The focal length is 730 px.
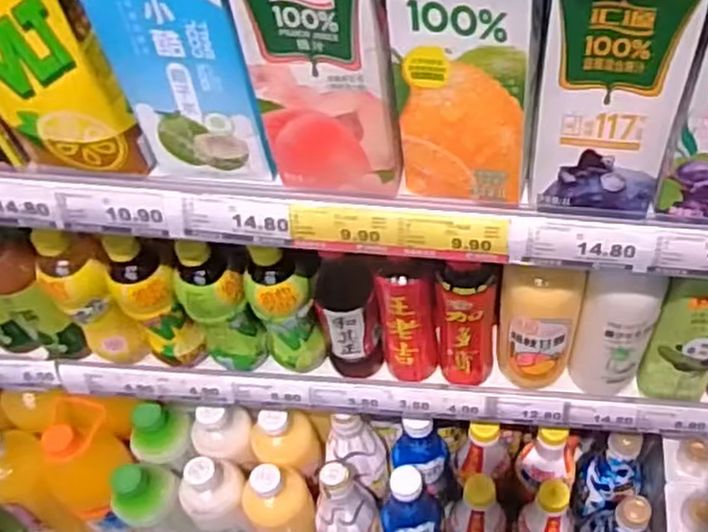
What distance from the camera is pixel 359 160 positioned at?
1.843 feet

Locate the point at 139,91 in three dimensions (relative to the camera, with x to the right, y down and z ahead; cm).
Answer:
(-14.6, -12.1, 56.7)

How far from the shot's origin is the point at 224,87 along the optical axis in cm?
54.9

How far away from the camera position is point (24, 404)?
1096mm

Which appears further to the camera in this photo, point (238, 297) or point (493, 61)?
point (238, 297)

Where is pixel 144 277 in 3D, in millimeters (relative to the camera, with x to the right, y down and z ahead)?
(-200, 14, 770)

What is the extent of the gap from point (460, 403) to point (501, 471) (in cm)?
21.0

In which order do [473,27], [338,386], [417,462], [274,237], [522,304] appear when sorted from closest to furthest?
1. [473,27]
2. [274,237]
3. [522,304]
4. [338,386]
5. [417,462]

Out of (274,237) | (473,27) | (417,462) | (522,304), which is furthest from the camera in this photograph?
(417,462)

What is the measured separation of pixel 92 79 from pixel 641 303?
0.492 metres

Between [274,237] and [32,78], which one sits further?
[274,237]

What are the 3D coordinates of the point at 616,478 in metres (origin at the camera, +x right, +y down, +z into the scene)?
(0.352, 0.286, 0.926)

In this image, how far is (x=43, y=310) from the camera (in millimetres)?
829

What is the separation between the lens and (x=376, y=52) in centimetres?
49.0

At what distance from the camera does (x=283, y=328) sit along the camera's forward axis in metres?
0.789

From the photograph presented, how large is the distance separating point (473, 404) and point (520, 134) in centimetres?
40.0

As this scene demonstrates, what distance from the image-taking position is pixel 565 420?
2.630 feet

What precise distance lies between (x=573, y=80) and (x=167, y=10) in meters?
0.264

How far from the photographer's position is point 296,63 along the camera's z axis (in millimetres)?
515

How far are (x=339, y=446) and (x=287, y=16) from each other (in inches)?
24.51

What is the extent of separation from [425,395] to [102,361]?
37.3 cm

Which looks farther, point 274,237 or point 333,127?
point 274,237

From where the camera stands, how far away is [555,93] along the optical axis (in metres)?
0.479
